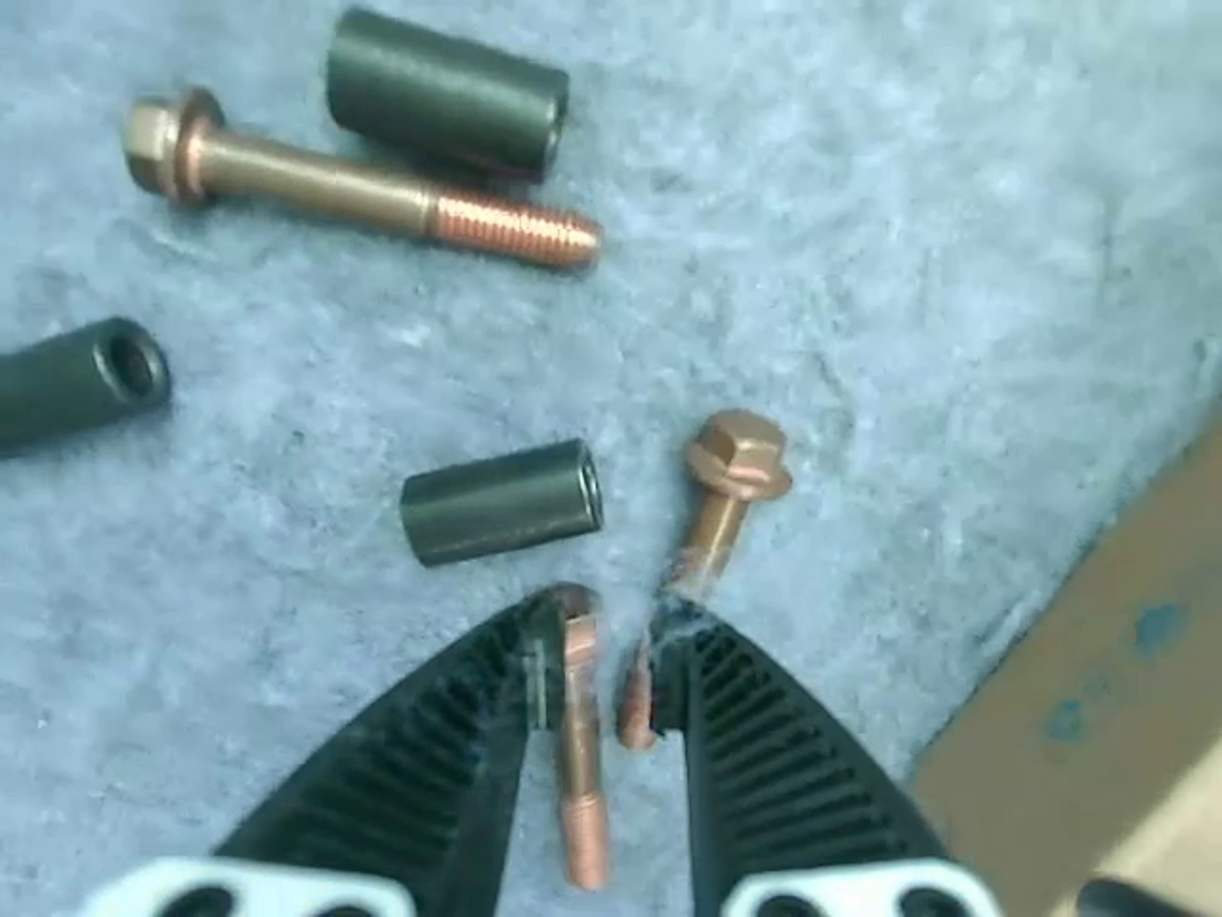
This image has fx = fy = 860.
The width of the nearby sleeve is 1.7 centimeters.
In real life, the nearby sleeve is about 3.6 centimeters long.
